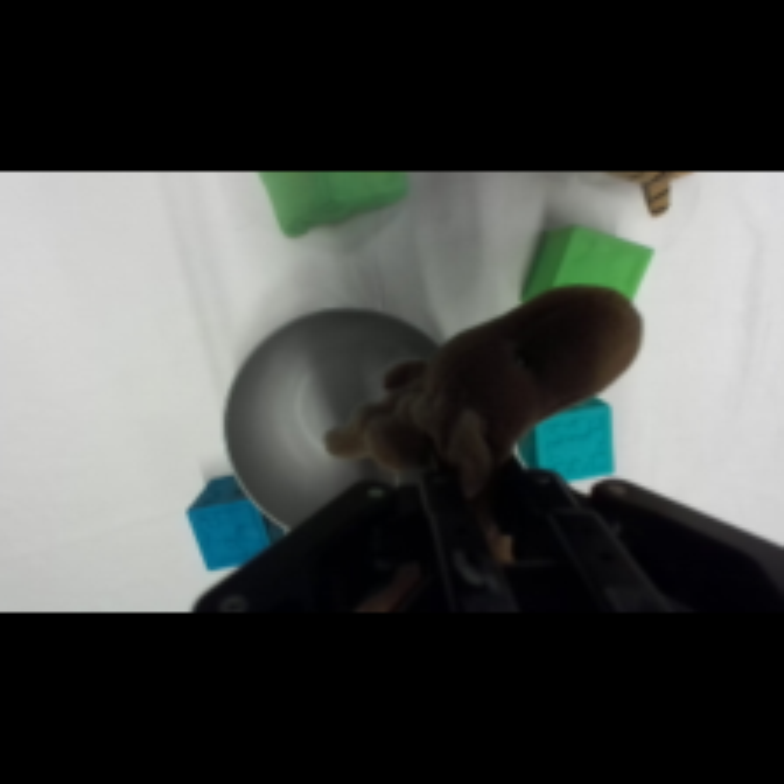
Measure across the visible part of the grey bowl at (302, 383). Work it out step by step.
True size ≈ 17.0 cm
Edge pixels: (279, 524), (353, 313)
Size in the image = √((353 - 279)² + (524 - 313)²) = 224 px
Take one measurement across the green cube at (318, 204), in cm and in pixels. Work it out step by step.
True size ≈ 7.7 cm
Edge pixels: (274, 204), (386, 204)
Size in the image = 386 - 274 = 112 px
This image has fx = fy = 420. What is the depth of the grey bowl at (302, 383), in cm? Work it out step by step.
Distance = focal length × true size / size in the image = 420 × 17.0 / 224 = 31.9 cm
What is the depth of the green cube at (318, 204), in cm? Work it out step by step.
Distance = focal length × true size / size in the image = 420 × 7.7 / 112 = 28.9 cm
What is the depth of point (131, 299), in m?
0.328
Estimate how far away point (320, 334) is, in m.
0.316
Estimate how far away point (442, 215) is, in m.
0.313
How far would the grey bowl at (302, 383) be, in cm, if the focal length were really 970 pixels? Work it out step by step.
Distance = focal length × true size / size in the image = 970 × 17.0 / 224 = 73.6 cm
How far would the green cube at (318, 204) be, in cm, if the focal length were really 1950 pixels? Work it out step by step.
Distance = focal length × true size / size in the image = 1950 × 7.7 / 112 = 134.1 cm
